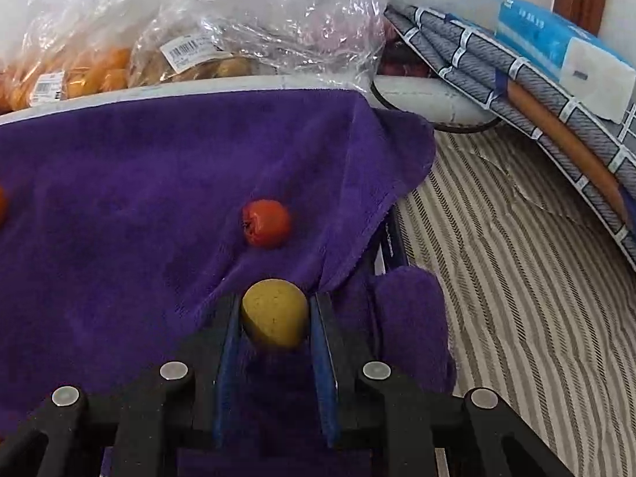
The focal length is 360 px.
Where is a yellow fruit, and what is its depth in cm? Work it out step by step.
Location: (275, 310)
Opposite edges: (242, 309), (307, 316)
Span in the image = √((307 - 242)² + (316 - 309)²) = 65 px
Physical span ≈ 2.1 cm
Depth = focal length · physical span / span in the image = 360 · 2.1 / 65 = 11.6 cm
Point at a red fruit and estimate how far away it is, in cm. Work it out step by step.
Location: (266, 218)
Opposite edges: (243, 224), (291, 224)
Span in the image = 291 - 243 = 48 px
Physical span ≈ 2.3 cm
Depth = focal length · physical span / span in the image = 360 · 2.3 / 48 = 17.2 cm
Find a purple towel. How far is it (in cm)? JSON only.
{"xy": [111, 252], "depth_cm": 17.3}
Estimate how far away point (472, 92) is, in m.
0.212
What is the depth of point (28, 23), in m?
0.298
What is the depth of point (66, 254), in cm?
17.4
